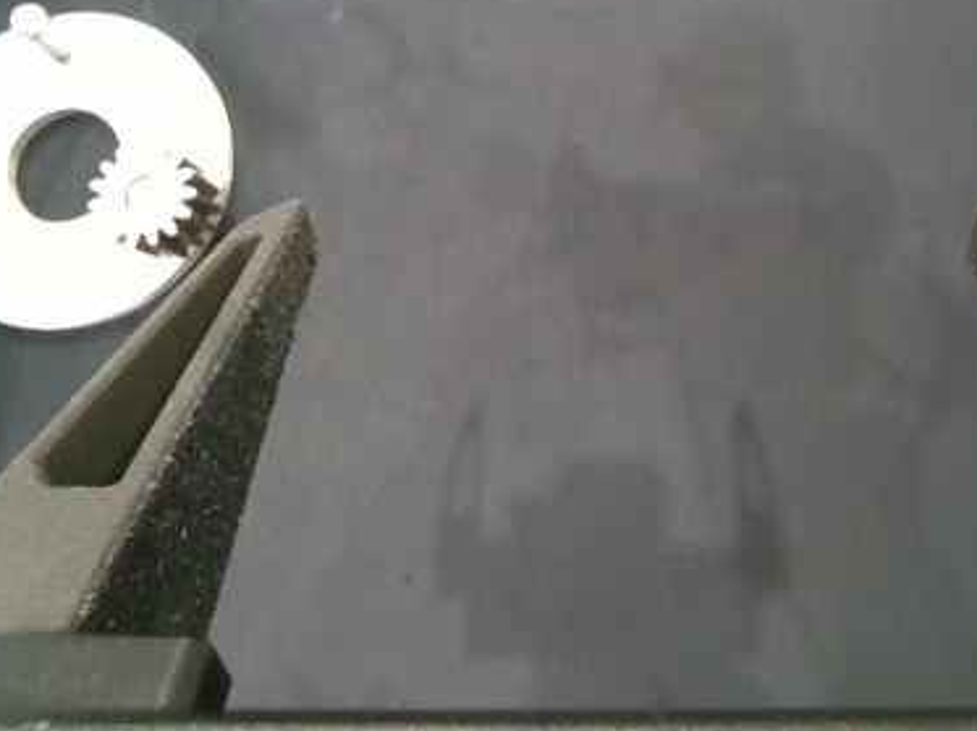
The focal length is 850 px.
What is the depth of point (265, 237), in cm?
11.1
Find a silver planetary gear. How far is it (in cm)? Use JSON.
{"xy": [153, 200], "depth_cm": 32.0}
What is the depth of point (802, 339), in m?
0.337
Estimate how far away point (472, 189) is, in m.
0.353
